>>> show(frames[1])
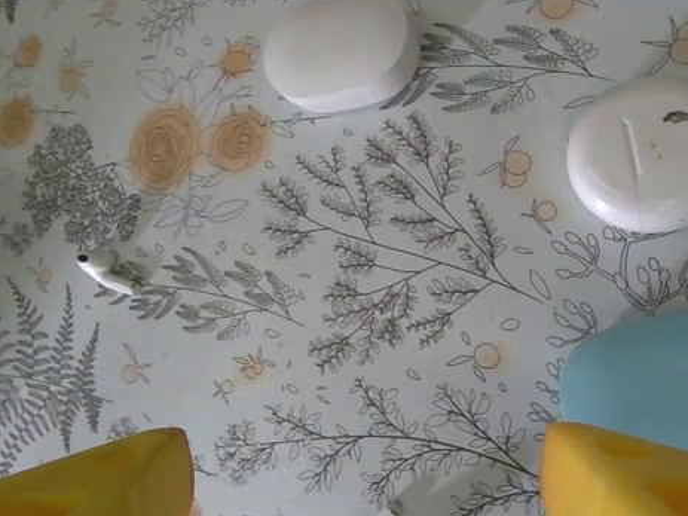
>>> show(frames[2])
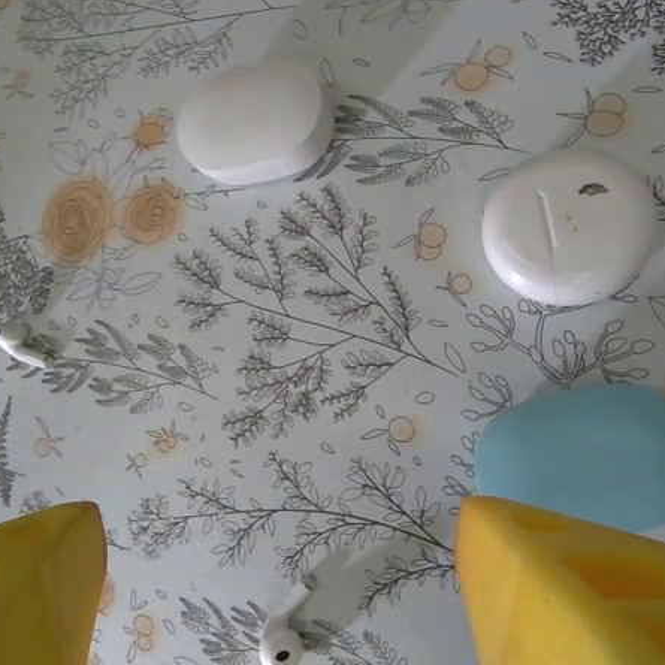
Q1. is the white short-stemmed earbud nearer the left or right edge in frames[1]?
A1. Left.

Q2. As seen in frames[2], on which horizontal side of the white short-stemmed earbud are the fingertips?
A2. Right.

